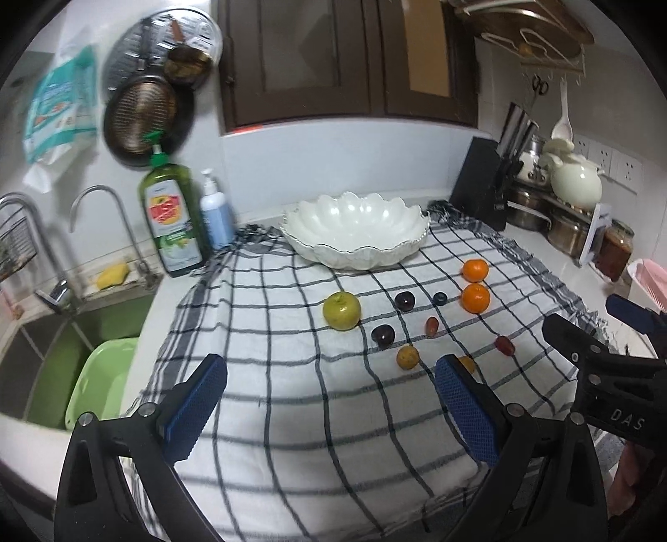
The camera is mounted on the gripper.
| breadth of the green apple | 4.7cm. |
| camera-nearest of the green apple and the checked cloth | The checked cloth. |
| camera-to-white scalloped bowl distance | 54.8cm. |
